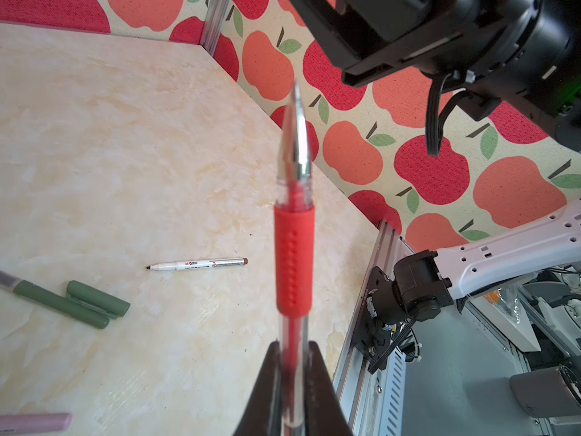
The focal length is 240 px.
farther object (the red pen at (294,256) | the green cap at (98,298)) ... the green cap
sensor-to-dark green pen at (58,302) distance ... 23.0 centimetres
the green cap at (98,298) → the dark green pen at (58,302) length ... 2.9 centimetres
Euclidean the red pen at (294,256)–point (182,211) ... 34.3 centimetres
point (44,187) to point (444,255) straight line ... 54.3 centimetres
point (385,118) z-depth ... 61.2 centimetres
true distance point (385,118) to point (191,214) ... 51.3 centimetres
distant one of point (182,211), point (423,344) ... point (423,344)
